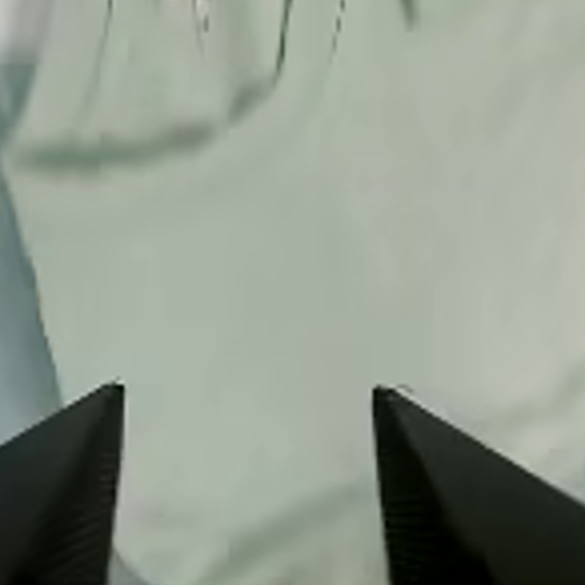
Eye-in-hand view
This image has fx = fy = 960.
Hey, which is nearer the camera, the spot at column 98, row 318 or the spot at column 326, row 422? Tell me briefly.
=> The spot at column 98, row 318, it seems.
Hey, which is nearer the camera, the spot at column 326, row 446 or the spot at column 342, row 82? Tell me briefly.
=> The spot at column 342, row 82, it seems.
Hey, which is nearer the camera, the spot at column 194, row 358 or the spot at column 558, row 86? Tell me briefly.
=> The spot at column 194, row 358, it seems.
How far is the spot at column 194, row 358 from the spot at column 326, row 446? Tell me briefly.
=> Approximately 9.1 centimeters.
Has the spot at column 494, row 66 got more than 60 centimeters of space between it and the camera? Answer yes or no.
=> No
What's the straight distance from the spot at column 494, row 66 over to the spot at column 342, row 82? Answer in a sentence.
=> My estimate is 8.4 centimeters.
